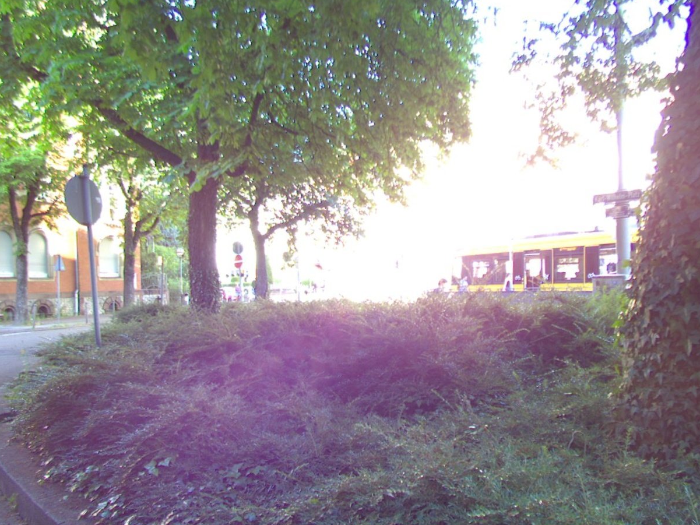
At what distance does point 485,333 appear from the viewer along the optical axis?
4975 mm

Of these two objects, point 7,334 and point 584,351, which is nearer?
point 584,351

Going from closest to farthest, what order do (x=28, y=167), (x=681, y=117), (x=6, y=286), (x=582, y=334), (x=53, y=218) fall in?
(x=681, y=117) < (x=582, y=334) < (x=28, y=167) < (x=53, y=218) < (x=6, y=286)

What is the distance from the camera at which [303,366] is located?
571 centimetres

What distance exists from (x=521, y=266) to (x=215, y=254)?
1842 centimetres

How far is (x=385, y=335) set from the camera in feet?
16.5

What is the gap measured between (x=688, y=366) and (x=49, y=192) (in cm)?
2877

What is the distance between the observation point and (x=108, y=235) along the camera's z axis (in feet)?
113

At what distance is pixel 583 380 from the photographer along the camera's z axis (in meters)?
5.94

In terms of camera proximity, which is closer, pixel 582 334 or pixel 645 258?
pixel 645 258

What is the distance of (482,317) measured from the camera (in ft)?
20.8

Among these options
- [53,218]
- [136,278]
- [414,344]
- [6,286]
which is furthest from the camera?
[136,278]

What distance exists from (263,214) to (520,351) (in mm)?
18802

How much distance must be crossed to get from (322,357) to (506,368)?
5.42ft

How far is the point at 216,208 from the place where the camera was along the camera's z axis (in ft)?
45.8

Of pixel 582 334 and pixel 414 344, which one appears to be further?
pixel 582 334

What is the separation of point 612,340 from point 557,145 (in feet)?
14.3

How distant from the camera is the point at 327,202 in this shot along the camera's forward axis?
2057 cm

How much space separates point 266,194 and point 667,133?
658 inches

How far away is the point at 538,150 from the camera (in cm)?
853

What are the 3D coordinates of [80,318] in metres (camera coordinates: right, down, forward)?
(-14.90, 3.03, 32.18)

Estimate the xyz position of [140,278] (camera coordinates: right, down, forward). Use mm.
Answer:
(-13078, 970, 36443)

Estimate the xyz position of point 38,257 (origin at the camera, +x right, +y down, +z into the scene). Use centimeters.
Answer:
(-1641, -26, 3079)
